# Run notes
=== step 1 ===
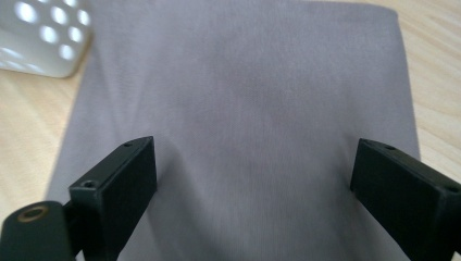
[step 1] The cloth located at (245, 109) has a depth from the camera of 13.9 cm.
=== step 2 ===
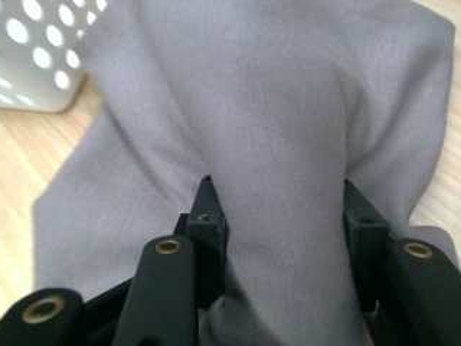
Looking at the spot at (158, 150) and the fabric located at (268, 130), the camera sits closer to the fabric located at (268, 130).
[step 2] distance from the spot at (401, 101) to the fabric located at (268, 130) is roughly 7.3 cm
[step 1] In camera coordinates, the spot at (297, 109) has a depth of 13.7 cm.
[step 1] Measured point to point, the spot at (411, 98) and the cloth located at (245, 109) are 10.5 cm apart.
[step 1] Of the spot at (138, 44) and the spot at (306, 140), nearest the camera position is the spot at (306, 140).
